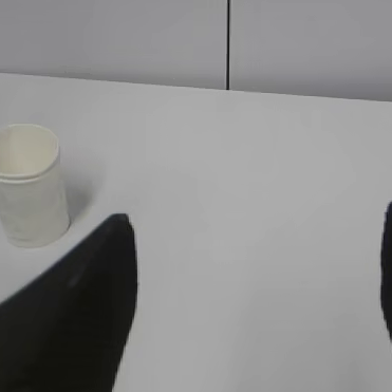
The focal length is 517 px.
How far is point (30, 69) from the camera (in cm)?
74.5
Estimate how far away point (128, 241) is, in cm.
11.0
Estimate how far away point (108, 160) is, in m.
0.57
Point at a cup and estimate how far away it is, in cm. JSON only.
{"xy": [23, 181], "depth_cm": 41.3}
